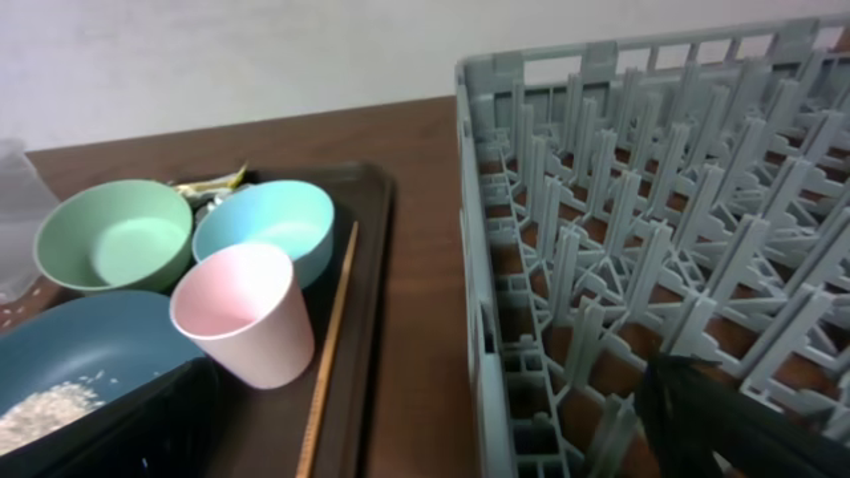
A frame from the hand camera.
<question>How should I move, left or right, to get my gripper in line with the pale pink cup at (237, 299)?
A: right
B: left</question>
<answer>B: left</answer>
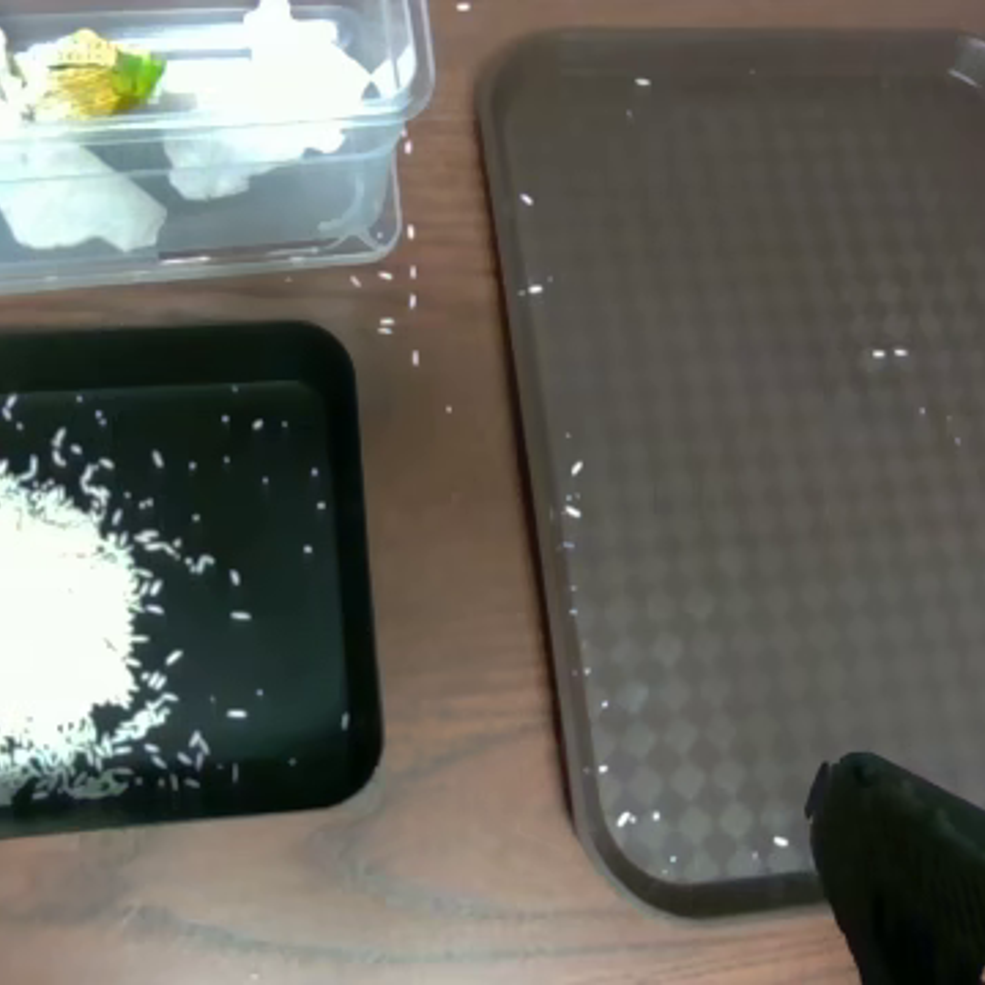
<question>How should I move, left or right, to get my gripper in line with the black tray at (181, 384)?
A: left
B: right</question>
<answer>A: left</answer>
